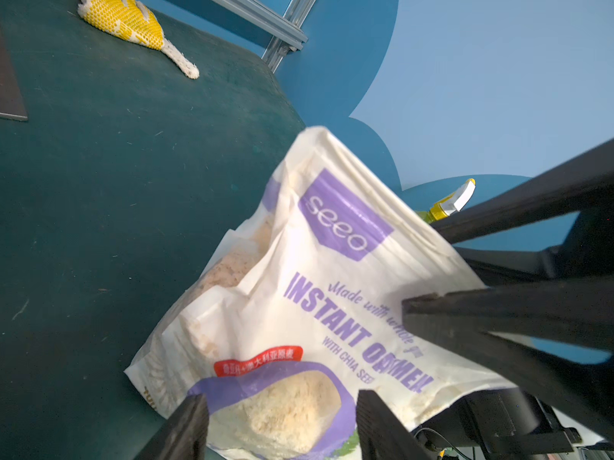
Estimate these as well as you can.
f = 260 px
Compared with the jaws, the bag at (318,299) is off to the right.
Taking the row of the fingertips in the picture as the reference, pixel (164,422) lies below it.
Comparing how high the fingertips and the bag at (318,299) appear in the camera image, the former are lower.
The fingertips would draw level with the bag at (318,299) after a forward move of 26 mm.
